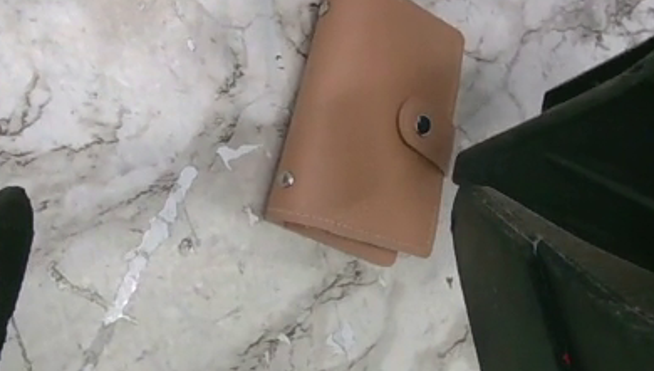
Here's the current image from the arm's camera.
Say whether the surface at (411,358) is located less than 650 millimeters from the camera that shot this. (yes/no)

Yes

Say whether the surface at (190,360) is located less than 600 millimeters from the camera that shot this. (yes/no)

Yes

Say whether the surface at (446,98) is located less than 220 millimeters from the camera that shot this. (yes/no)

No

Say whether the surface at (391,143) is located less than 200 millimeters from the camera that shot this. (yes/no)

No

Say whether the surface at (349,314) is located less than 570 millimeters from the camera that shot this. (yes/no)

Yes

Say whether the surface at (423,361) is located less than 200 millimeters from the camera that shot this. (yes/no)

No

